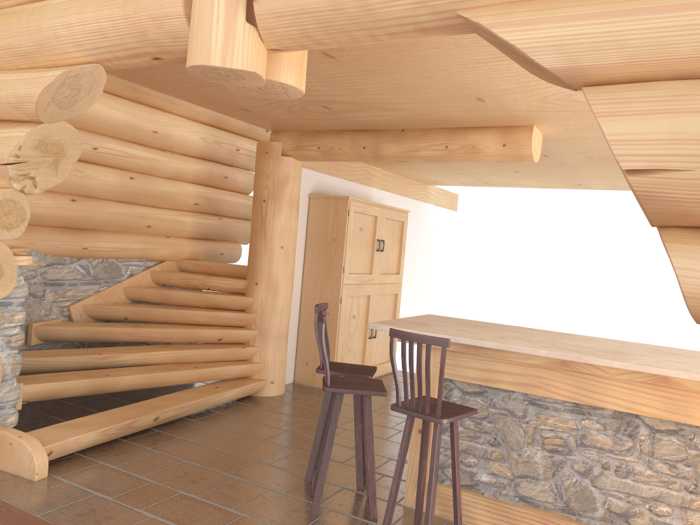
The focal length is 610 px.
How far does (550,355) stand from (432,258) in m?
7.96

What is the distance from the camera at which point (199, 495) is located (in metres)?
4.14

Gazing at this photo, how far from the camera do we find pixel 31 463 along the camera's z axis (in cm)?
416

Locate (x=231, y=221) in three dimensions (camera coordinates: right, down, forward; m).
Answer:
(-1.62, -0.56, 8.26)

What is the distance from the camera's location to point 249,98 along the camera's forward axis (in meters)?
5.44

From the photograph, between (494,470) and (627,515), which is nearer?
(627,515)

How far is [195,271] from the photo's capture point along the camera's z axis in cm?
749

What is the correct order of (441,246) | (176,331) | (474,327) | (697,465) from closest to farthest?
(697,465)
(474,327)
(176,331)
(441,246)

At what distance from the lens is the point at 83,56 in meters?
3.65

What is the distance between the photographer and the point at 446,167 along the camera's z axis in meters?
8.60

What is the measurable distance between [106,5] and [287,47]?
3.85 feet

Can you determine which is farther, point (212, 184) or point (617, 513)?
point (212, 184)

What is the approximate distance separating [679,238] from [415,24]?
1.38 meters

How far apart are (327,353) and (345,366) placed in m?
0.48

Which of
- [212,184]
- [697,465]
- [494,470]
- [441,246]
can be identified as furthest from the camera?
[441,246]

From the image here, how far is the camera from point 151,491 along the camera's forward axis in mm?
4152

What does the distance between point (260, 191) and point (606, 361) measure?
14.7 feet

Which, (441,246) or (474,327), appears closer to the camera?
(474,327)

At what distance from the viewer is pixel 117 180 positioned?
656 centimetres

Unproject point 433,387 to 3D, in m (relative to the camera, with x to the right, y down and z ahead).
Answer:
(0.58, 0.87, 4.18)

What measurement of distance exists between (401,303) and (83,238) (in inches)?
223

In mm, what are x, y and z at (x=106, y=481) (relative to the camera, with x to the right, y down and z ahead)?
(-1700, 1533, 4242)

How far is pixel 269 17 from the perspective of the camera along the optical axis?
2.90 meters
